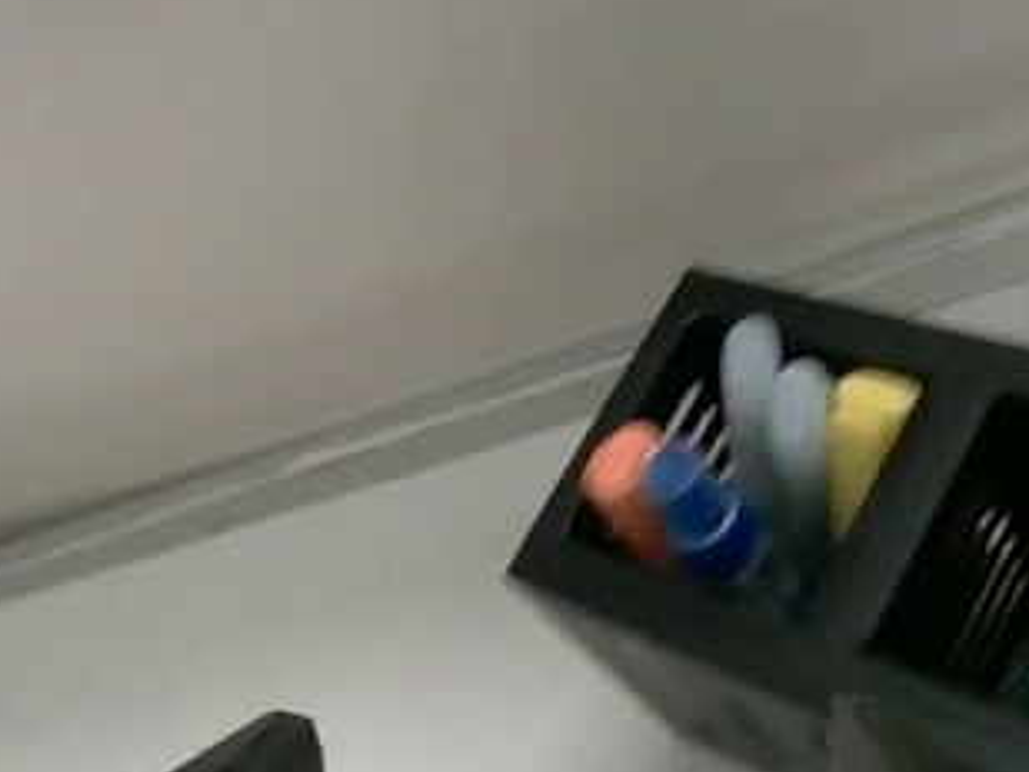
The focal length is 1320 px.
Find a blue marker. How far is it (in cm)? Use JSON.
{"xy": [714, 527], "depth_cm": 32.9}
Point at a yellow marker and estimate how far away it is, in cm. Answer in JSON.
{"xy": [874, 400], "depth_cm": 33.3}
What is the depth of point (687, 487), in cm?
31.8
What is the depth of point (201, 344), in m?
0.556
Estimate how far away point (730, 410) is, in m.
0.352
